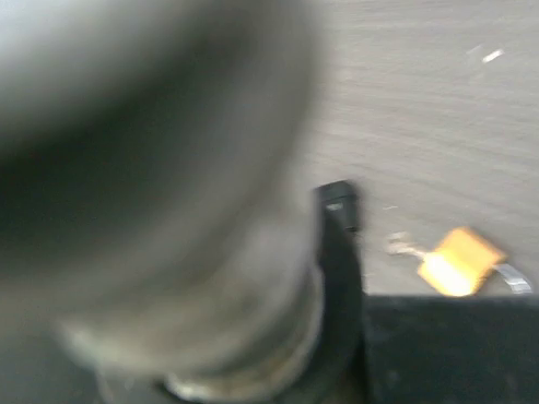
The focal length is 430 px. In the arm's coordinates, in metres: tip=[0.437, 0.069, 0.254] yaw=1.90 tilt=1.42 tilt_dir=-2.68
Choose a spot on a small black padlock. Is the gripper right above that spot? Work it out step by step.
Small black padlock: pixel (337, 195)
Going straight down, the gripper lands at: (486, 322)
Gap right in the picture ≈ -0.098 m
Gap up in the picture ≈ 0.123 m
Picture right, in the arm's axes = (cos(yaw), sin(yaw)) = (cos(1.90), sin(1.90)) = (-0.323, 0.946)
Picture up, in the arm's axes = (-sin(yaw), cos(yaw)) = (-0.946, -0.323)
Move = gap right × picture right + gap up × picture up = -0.098 × (-0.323, 0.946) + 0.123 × (-0.946, -0.323) = (-0.085, -0.132) m
Goal = tip + move = (0.437, 0.069) + (-0.085, -0.132) = (0.352, -0.063) m
Distance to move = √((-0.085)² + (-0.132)²) = 0.157 m
Lined up (within 0.02 m)? 0.157 ≥ 0.02, so no
